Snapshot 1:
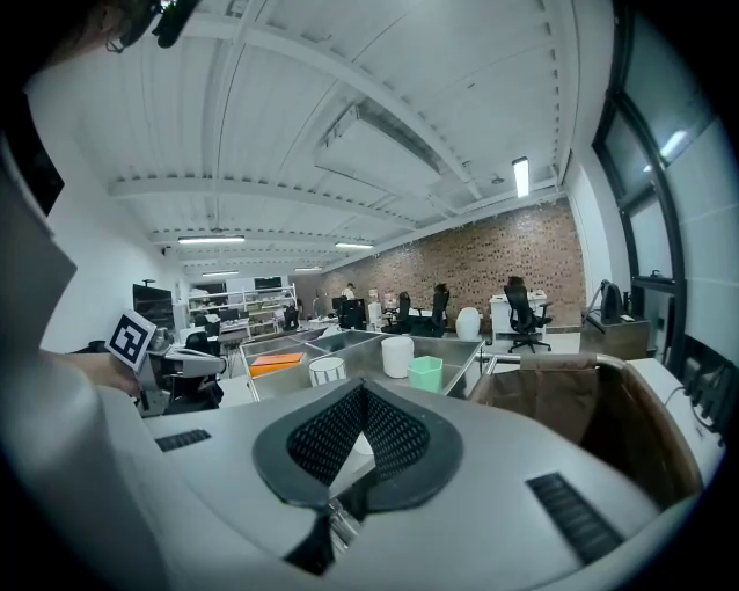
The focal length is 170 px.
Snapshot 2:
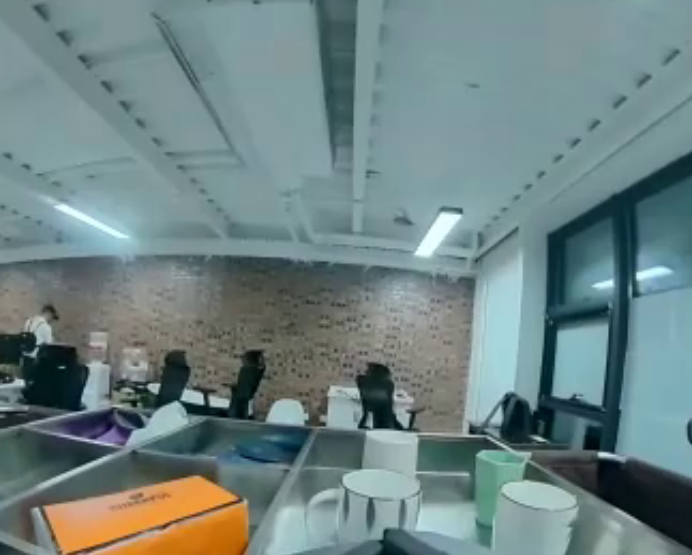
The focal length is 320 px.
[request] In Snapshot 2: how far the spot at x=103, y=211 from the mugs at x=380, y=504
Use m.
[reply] Approximately 5.23 m.
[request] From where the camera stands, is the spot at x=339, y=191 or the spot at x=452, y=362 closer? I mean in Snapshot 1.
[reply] The spot at x=452, y=362.
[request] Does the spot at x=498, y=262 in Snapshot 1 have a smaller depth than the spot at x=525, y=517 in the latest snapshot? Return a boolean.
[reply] False
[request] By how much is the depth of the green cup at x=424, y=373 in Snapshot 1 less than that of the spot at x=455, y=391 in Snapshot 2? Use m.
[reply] 3.72 m.
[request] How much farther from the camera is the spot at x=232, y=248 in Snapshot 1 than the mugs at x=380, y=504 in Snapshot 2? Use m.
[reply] 3.50 m.
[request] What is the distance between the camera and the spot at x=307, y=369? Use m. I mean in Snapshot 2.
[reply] Approximately 4.11 m.
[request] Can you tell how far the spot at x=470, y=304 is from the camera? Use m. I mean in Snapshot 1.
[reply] Approximately 3.66 m.
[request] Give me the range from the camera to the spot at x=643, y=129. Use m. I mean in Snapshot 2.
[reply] Approximately 1.54 m.
